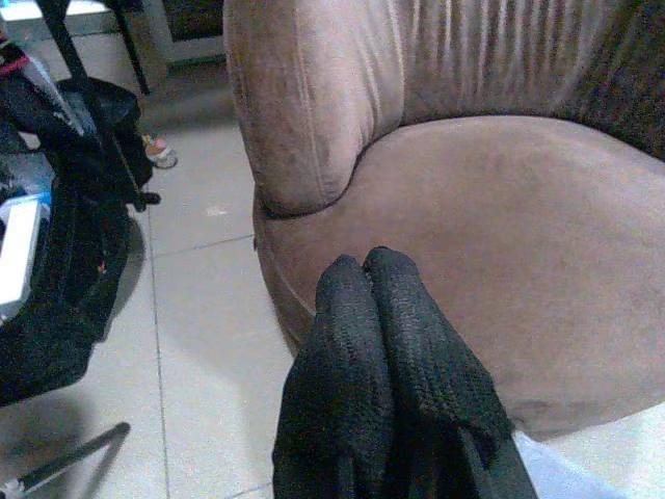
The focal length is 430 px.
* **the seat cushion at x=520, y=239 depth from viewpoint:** 55.7 cm
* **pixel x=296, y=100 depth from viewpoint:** 49.1 cm
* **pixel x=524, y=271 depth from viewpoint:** 52.8 cm
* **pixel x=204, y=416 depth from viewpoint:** 83.2 cm
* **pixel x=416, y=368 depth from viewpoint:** 6.0 cm
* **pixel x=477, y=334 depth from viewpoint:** 49.4 cm
